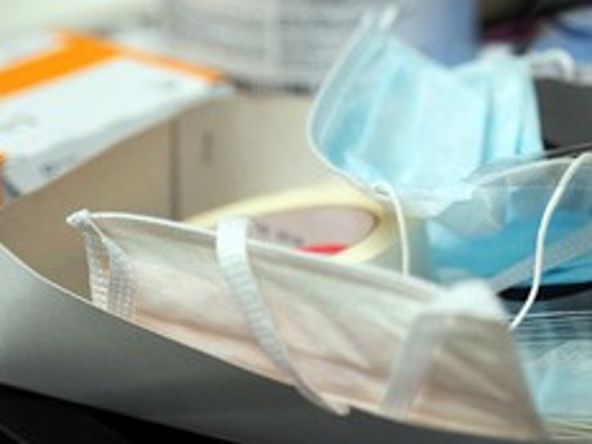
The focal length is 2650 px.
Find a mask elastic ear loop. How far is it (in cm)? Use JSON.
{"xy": [256, 304], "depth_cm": 86.9}
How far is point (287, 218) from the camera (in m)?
1.032
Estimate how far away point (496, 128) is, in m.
1.041
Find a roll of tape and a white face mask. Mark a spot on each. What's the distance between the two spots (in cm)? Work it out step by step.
Roll of tape: at (320, 223), depth: about 102.7 cm
White face mask: at (315, 325), depth: about 87.3 cm
Gap across the image: about 3.4 cm
Depth gap = 102.7 - 87.3 = 15.4 cm
Straight-line distance = sqrt(gap across the image^2 + depth gap^2) = sqrt(3.4^2 + 15.4^2) = 15.8 cm
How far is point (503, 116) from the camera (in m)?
1.044
